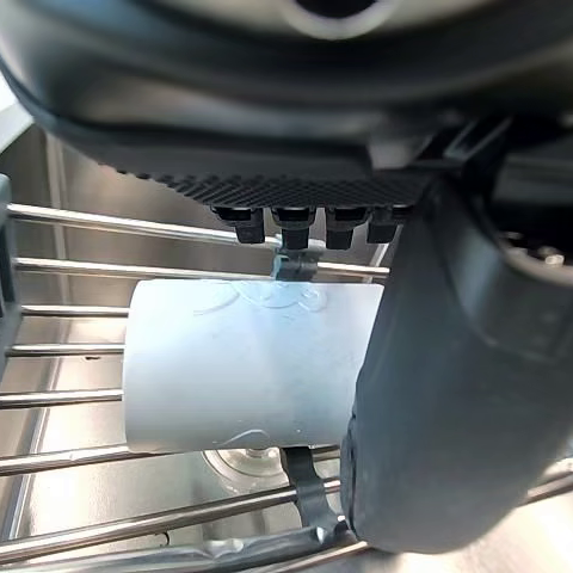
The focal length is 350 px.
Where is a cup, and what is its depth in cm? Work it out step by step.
Pixel: (242, 364)
Edges: (251, 448), (253, 281)
Size in the image = √((253 - 251)² + (448 - 281)²) = 167 px
Physical size ≈ 6.8 cm
Depth = focal length × physical size / size in the image = 350 × 6.8 / 167 = 14.3 cm
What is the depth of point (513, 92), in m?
0.041
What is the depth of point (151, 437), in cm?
13.4
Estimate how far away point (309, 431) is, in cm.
14.1
